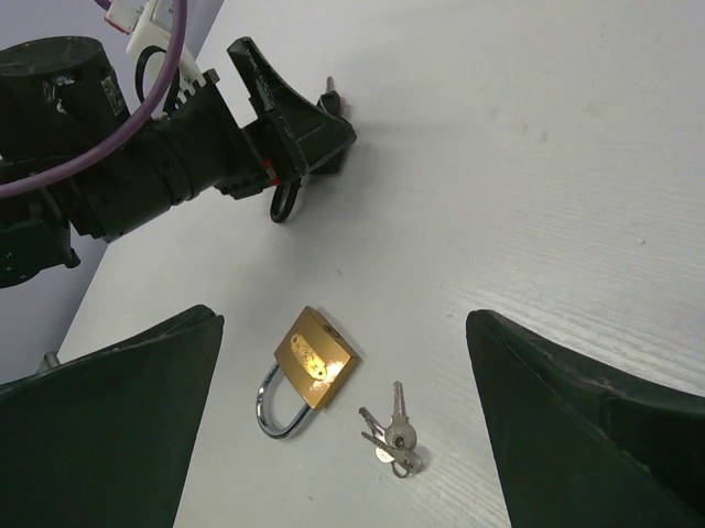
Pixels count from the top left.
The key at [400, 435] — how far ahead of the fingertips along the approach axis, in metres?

0.010 metres

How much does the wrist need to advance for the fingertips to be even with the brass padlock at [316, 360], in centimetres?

6.9 centimetres

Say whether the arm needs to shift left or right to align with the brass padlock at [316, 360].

Left

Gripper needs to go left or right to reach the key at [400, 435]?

Right

